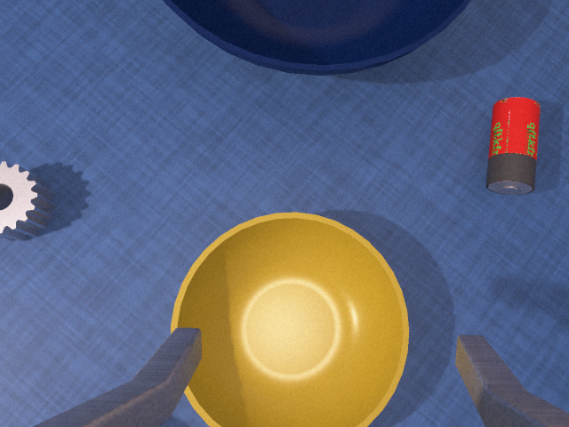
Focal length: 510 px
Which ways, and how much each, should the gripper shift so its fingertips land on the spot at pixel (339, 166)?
0.5 cm to the right, 3.3 cm up, 16.1 cm forward
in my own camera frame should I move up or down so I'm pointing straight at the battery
up
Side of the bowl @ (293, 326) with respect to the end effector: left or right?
left
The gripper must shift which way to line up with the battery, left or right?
right
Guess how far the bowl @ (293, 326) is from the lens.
26.9 cm
